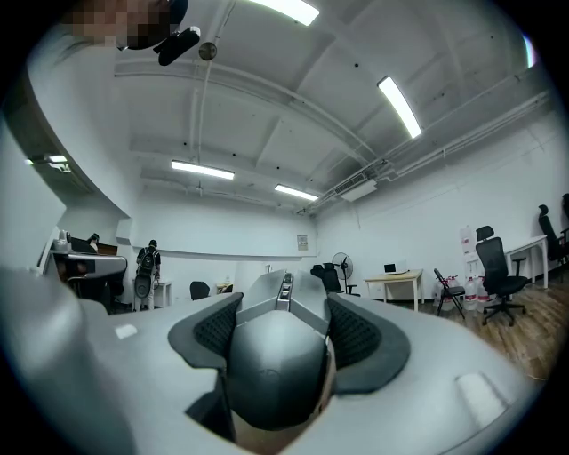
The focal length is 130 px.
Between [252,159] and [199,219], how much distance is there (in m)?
2.284

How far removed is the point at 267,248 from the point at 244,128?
11.365ft

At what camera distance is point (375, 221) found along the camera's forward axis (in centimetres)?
352.9

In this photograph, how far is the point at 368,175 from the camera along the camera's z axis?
124.58 inches

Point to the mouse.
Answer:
[273,365]

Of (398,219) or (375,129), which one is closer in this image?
(375,129)

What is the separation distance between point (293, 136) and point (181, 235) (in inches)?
149.13

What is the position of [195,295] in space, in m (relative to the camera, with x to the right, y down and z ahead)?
(-2.088, 1.598, 2.644)

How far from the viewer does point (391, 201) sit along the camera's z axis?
10.205 ft

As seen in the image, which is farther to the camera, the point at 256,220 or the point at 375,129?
the point at 256,220

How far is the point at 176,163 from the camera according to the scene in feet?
6.681

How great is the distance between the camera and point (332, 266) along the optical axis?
316.6 cm

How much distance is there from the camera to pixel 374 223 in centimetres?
354.8

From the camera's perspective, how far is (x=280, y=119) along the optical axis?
2.104m

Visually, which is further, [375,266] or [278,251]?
[278,251]

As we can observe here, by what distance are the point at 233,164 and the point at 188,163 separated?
3.306 ft

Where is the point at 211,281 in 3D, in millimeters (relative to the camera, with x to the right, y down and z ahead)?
(-2033, 1501, 3368)

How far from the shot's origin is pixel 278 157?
3.118 metres
